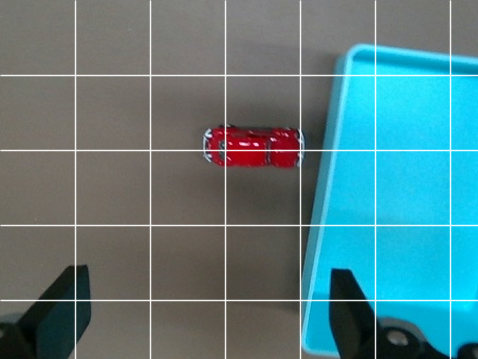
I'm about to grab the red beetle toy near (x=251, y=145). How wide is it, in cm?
I'd put it at 4.5 cm.

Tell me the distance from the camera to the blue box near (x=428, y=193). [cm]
Its depth is about 48.8 cm.

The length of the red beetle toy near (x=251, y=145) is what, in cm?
It's 11.7 cm long.

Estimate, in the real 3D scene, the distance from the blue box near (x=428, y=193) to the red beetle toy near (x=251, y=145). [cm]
Best guess: 22.4 cm.

